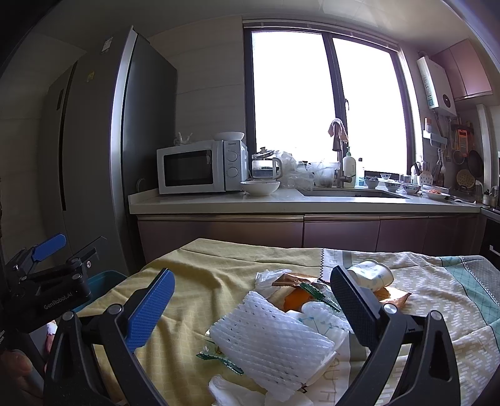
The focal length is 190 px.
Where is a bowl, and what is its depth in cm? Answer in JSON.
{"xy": [260, 187], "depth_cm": 83.5}
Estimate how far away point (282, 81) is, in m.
1.166
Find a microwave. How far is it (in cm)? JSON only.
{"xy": [200, 167], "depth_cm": 89.0}
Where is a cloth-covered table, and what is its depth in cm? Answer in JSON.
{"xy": [194, 281], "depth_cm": 34.8}
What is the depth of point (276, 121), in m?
1.254
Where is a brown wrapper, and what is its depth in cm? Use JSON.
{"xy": [395, 298], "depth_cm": 22.9}
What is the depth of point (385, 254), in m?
0.378
